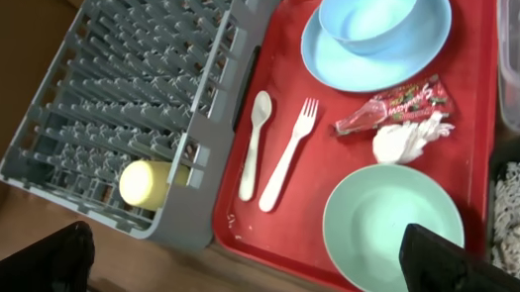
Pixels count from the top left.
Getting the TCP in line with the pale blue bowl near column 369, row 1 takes 6.6 inches to the right and 1.5 inches up.
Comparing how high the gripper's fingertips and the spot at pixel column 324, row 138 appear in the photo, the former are lower.
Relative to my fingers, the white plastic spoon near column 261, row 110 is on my right.
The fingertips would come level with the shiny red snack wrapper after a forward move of 10.7 inches.
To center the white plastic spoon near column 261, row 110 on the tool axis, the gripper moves 0.8 inches to the right and 4.3 inches down.
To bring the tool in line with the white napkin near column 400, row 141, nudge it right.
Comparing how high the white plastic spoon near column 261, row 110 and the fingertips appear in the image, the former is higher.
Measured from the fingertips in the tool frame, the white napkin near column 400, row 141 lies 6.3 inches to the right, 3.5 inches down and 8.9 inches forward.
